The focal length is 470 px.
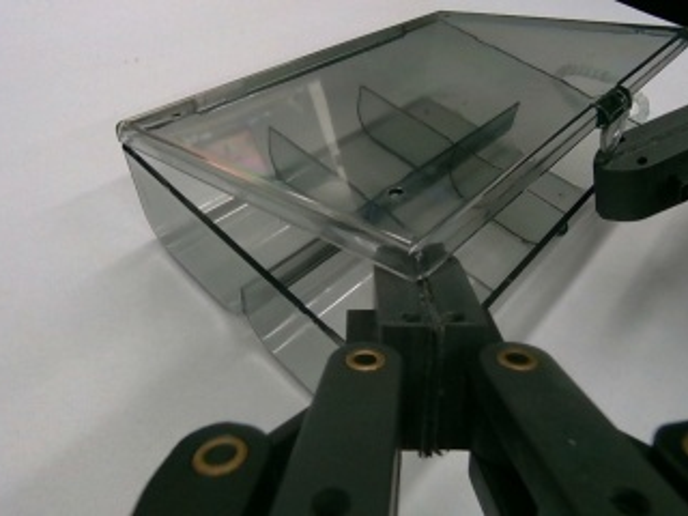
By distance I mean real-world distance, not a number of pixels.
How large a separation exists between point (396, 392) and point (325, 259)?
125 millimetres

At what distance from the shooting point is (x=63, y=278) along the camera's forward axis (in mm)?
169

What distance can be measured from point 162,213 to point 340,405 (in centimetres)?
12.3

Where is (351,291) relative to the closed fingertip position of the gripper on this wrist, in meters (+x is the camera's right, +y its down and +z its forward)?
(-0.012, 0.006, 0.067)

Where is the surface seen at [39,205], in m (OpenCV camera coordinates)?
(-0.122, -0.021, 0.190)

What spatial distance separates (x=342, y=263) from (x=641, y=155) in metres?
0.108

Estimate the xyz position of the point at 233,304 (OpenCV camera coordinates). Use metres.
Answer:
(-0.037, 0.015, 0.158)

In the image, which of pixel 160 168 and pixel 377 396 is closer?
pixel 377 396

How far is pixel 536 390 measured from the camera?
0.061m

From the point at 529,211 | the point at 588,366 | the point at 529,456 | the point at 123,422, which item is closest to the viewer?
the point at 529,456

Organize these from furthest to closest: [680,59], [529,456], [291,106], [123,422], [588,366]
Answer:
[680,59], [291,106], [588,366], [123,422], [529,456]

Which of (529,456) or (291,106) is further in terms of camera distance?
(291,106)

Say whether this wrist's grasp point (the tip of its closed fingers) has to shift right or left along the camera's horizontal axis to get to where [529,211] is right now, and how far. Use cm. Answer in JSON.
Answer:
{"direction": "right", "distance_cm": 7.4}

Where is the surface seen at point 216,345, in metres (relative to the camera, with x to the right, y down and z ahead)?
(-0.043, 0.029, 0.159)

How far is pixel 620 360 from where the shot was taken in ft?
0.563

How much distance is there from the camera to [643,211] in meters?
0.137

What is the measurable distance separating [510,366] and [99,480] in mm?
119

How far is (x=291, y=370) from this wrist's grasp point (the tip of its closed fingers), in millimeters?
61

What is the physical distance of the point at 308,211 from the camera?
10.3 centimetres

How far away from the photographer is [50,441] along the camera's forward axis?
0.134 meters

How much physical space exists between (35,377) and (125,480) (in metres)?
0.045

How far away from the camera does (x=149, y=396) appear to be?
14.5 cm

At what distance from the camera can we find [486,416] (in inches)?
2.76

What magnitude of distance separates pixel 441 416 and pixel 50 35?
12.25 inches

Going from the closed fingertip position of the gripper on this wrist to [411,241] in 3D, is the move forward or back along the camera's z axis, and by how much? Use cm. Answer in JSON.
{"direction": "back", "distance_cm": 2.1}

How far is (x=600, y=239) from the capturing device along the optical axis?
214 mm
